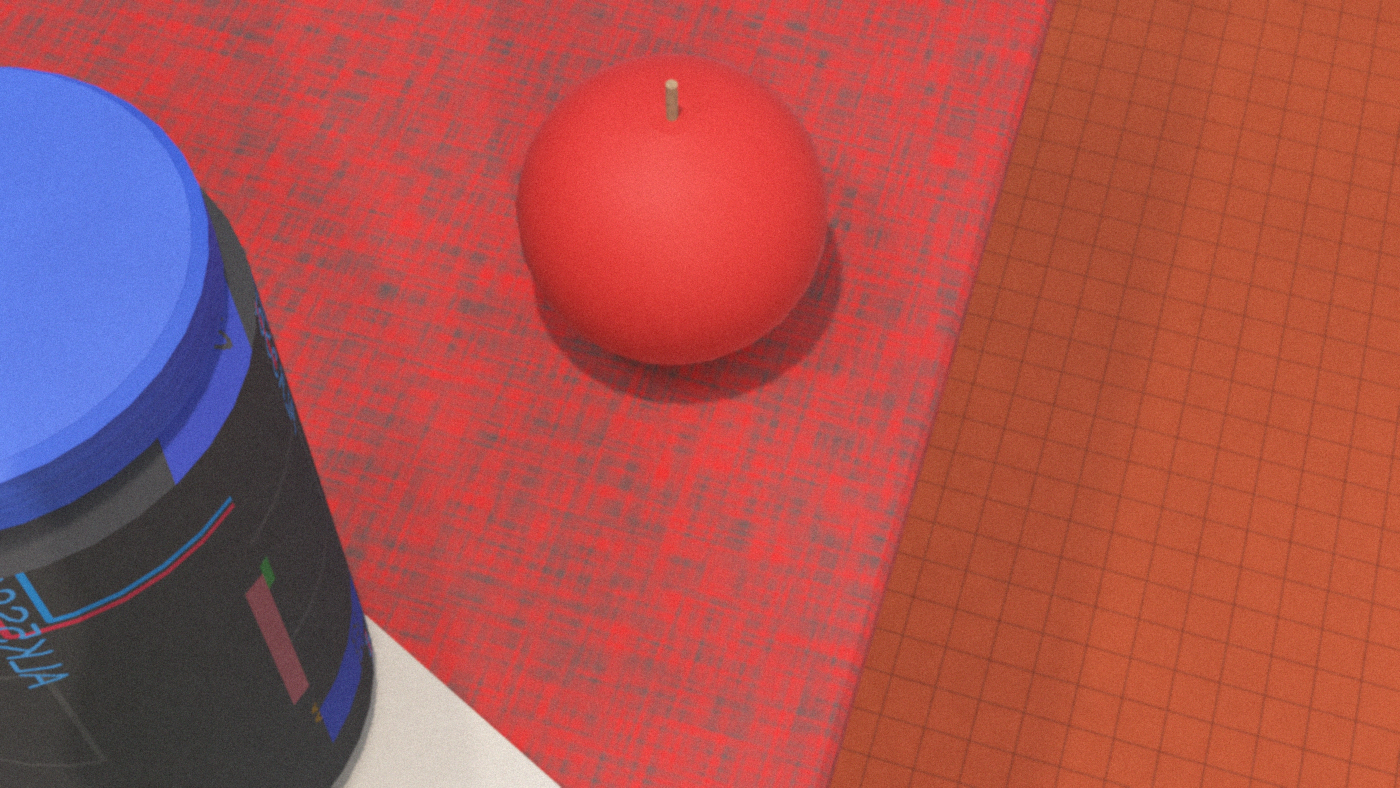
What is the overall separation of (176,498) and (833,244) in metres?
0.222

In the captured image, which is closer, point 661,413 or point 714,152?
point 714,152

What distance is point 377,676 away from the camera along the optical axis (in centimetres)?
40.0

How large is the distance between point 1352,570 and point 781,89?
0.743m

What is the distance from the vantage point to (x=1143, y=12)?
134.2cm

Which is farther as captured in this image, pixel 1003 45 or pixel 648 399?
pixel 1003 45

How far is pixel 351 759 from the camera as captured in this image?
0.391 m

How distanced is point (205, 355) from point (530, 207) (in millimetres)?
146

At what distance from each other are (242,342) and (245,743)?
90mm

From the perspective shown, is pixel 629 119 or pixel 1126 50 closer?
pixel 629 119

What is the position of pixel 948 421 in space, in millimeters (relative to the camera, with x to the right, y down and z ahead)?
(151, 17, 1164)

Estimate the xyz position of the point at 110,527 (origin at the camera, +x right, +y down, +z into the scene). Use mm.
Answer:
(-82, 19, 267)

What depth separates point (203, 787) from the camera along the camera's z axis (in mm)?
341

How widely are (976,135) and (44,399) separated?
0.282m

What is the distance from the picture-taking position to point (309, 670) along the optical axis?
0.345 m

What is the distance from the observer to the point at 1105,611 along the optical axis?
1.098 metres

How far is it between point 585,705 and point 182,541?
13.5cm

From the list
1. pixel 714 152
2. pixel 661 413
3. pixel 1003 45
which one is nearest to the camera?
pixel 714 152

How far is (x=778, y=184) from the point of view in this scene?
0.401 metres

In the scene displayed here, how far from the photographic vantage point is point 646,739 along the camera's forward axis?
0.395 meters

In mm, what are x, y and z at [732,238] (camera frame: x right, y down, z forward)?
(7, -32, 396)

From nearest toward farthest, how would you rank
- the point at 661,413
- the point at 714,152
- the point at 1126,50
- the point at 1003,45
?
the point at 714,152 < the point at 661,413 < the point at 1003,45 < the point at 1126,50

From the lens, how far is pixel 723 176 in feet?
1.298
